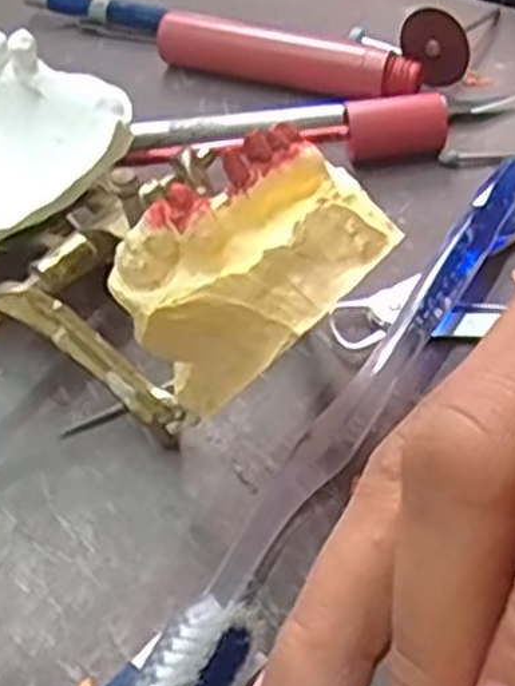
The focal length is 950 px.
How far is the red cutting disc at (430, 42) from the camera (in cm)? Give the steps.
Endpoints: (434, 6), (434, 88)
Actual size ≈ 2.7 cm
Apparent size = 88 − 6 = 82 px
Distance = focal length × actual size / apparent size = 950 × 2.7 / 82 = 31.3 cm
